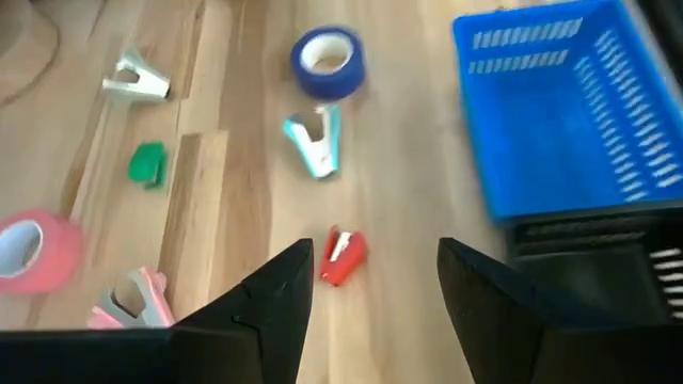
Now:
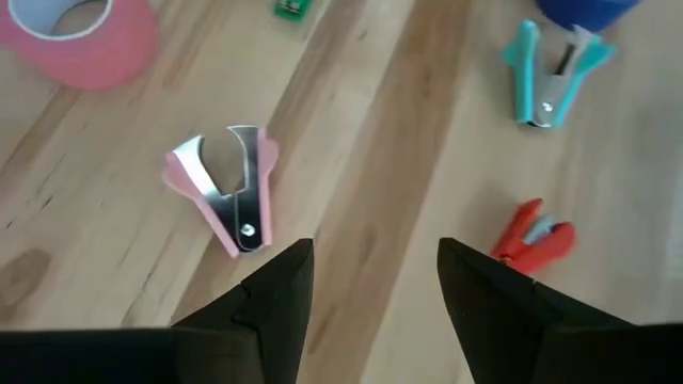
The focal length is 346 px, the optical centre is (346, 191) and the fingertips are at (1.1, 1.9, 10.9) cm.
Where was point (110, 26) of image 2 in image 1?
[46, 248]
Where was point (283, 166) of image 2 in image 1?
[173, 281]
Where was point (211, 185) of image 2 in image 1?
[126, 315]
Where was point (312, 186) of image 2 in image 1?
[194, 285]
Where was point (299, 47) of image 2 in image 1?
[165, 201]
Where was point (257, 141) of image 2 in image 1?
[143, 275]
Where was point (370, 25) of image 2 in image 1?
[204, 164]
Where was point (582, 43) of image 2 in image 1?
[325, 114]
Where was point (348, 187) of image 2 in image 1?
[217, 275]
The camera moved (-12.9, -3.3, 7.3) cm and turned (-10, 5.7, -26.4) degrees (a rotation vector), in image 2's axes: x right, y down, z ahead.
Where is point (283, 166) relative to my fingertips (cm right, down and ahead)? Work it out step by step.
Same point in image 1: (173, 281)
Lens distortion: small
Without the rotation = (173, 281) rotated by (10, -5.7, 26.4) degrees = (121, 127)
Disparity in x = 121 − 283 = -162 px
Pixels from centre = 121 − 346 = -225 px
Depth = (focal length × move right − pixels from centre × move ahead) ÷ disparity = (346 × (-12.9) − (-225) × 7.3) ÷ (-162) = (-4463.4 − (-1642.5)) ÷ (-162) = -2820.9 ÷ (-162) = 17.4 cm
Right of the camera = (x − centre x) × depth ÷ focal length = (283 − 346) × 17.4 ÷ 346 = -3.2 cm
Down from the camera = (y − centre y) × depth ÷ focal length = (166 − 191) × 17.4 ÷ 346 = -1.3 cm
Offset = (right, down, depth) − fingertips = (-3.2, -1.3, 17.4) − (1.1, 1.9, 10.9) = (-4.3, -3.2, 6.5) cm
Between the fingers? no
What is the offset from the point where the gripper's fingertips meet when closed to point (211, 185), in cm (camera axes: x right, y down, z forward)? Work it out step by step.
Same point in image 1: (126, 315)
Lens distortion: small
Without the rotation = (126, 315) rotated by (10, -5.7, 26.4) degrees = (59, 136)
Disparity in x = 59 − 211 = -152 px
Pixels from centre = 59 − 346 = -287 px
Depth = (focal length × move right − pixels from centre × move ahead) ÷ disparity = (346 × (-12.9) − (-287) × 7.3) ÷ (-152) = (-4463.4 − (-2095.1)) ÷ (-152) = -2368.3 ÷ (-152) = 15.6 cm
Right of the camera = (x − centre x) × depth ÷ focal length = (211 − 346) × 15.6 ÷ 346 = -6.1 cm
Down from the camera = (y − centre y) × depth ÷ focal length = (185 − 191) × 15.6 ÷ 346 = -0.3 cm
Offset = (right, down, depth) − fingertips = (-6.1, -0.3, 15.6) − (1.1, 1.9, 10.9) = (-7.2, -2.2, 4.7) cm
Between the fingers? no
